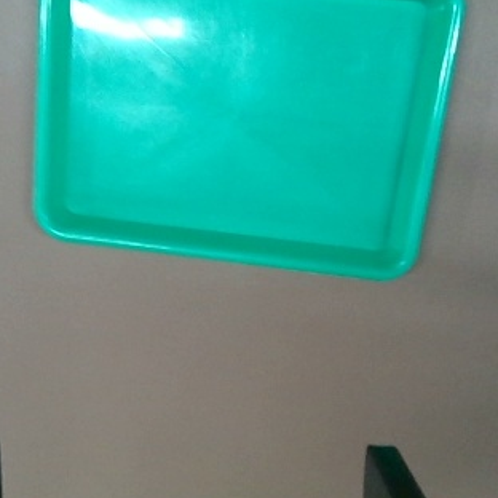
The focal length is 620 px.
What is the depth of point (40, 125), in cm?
53.4
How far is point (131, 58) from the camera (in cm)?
52.9
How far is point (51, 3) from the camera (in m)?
0.507
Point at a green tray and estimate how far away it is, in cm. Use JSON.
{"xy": [246, 109], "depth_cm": 53.3}
